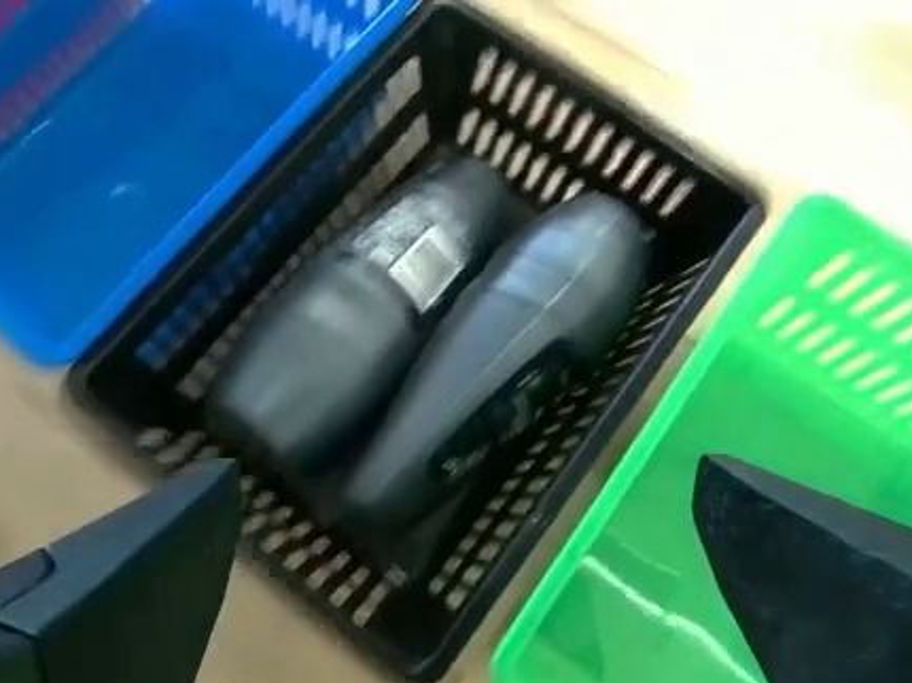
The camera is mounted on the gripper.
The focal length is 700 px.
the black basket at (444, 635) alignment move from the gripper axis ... Left: 0.5 centimetres, down: 5.1 centimetres
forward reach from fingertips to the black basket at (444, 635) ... 2.8 centimetres
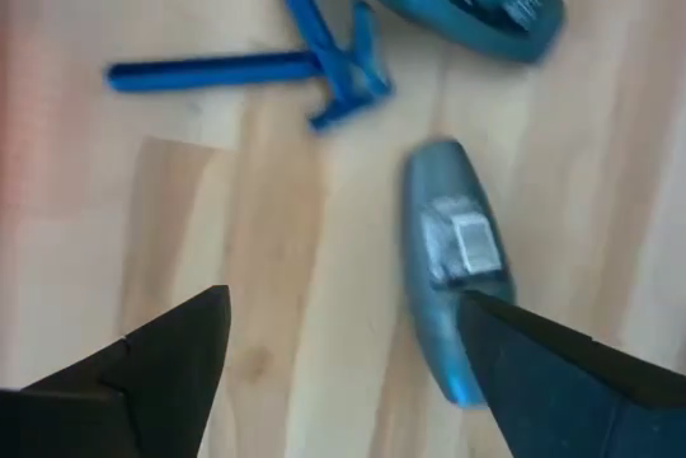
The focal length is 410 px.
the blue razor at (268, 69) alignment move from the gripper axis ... Left: 2.8 centimetres, up: 6.1 centimetres
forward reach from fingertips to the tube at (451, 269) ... 6.4 centimetres
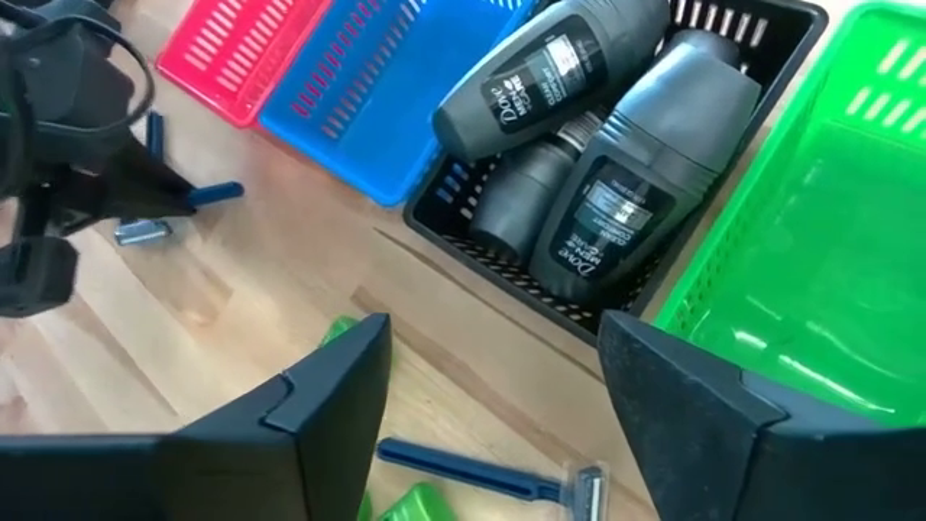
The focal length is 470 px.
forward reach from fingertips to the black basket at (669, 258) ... 6.8 centimetres
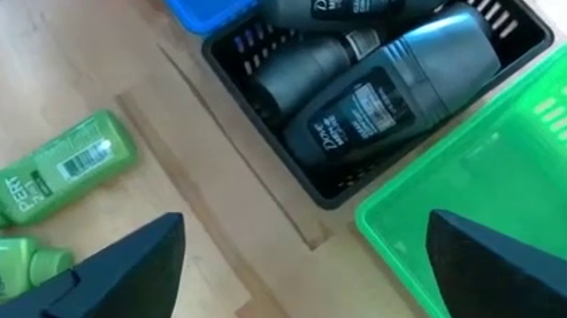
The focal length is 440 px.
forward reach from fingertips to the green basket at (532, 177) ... 14.9 centimetres
